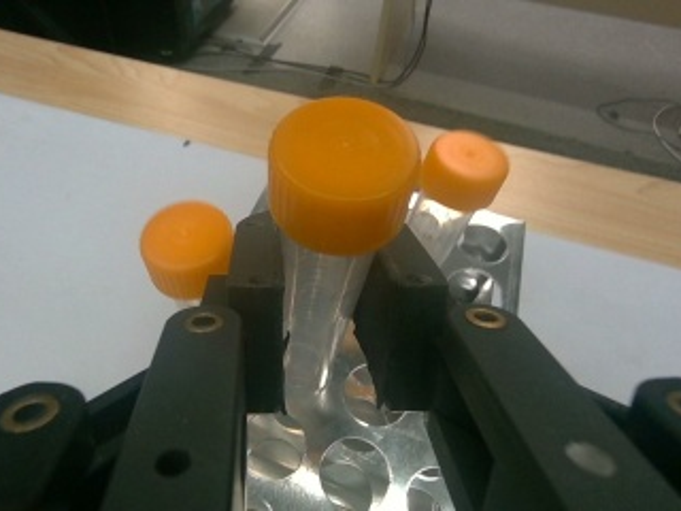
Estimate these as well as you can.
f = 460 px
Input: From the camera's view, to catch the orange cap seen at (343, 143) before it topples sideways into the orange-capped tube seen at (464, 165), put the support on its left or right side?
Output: right
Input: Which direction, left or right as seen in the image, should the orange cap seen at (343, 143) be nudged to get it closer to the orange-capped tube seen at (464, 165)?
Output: right
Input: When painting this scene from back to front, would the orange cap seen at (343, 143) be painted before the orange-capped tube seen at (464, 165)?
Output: no
